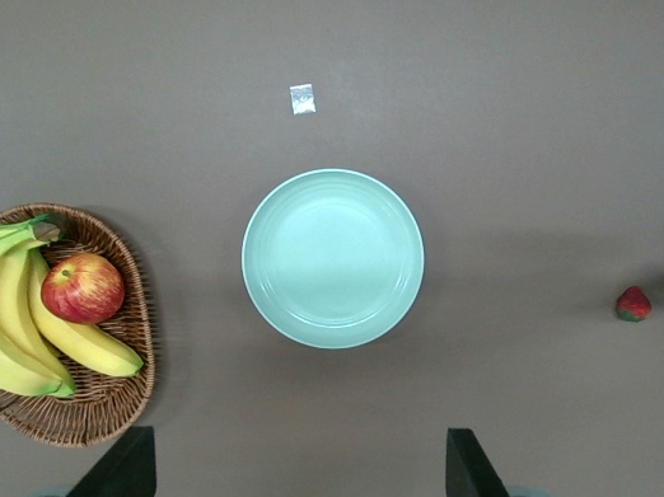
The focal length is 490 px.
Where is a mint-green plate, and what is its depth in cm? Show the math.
Location: (333, 240)
Opposite edges: (242, 258), (422, 258)
Apparent size = 422 - 242 = 180 px
Actual size ≈ 19.6 cm
Distance = focal length × actual size / apparent size = 490 × 19.6 / 180 = 53.4 cm
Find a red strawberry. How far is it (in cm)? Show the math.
Location: (632, 306)
Opposite edges: (621, 318), (645, 295)
Apparent size = √((645 - 621)² + (318 - 295)²) = 33 px
Actual size ≈ 3.6 cm
Distance = focal length × actual size / apparent size = 490 × 3.6 / 33 = 53.5 cm
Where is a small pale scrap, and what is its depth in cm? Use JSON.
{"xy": [302, 97], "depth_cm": 53.3}
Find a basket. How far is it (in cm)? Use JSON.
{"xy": [104, 406], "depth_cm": 57.0}
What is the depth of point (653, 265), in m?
0.552
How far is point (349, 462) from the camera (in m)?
0.594
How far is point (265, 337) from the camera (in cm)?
57.3
